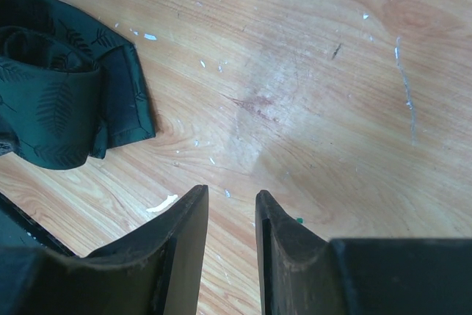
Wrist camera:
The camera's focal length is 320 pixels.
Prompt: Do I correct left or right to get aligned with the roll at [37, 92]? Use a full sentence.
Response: Measured against the claw, the roll at [37, 92] lies left.

